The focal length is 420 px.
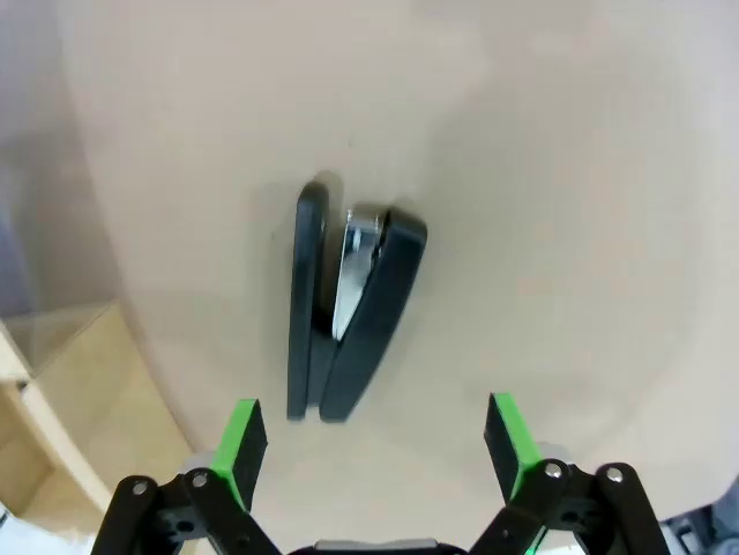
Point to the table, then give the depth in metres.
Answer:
[577, 174], 0.176 metres

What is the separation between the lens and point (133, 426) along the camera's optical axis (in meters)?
0.224

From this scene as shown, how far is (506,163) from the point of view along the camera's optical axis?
0.178 metres

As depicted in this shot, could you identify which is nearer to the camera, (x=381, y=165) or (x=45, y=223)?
(x=381, y=165)

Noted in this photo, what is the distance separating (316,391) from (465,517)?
0.616 feet

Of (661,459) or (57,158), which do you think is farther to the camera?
(661,459)

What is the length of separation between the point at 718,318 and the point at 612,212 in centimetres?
12.1

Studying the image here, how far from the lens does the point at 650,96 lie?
0.155m

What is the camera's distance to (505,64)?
158mm

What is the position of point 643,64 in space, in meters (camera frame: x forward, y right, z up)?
(0.148, 0.129, 0.105)

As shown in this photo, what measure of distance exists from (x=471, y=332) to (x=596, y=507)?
137mm

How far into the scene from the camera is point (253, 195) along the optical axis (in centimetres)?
19.4

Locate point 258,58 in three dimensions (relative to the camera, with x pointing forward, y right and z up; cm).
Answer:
(16.4, -5.0, 10.2)

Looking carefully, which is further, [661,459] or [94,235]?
[661,459]

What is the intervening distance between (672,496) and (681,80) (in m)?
0.358

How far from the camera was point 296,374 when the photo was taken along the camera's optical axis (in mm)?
201

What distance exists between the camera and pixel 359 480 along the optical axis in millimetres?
279

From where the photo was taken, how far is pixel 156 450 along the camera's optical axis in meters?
0.242
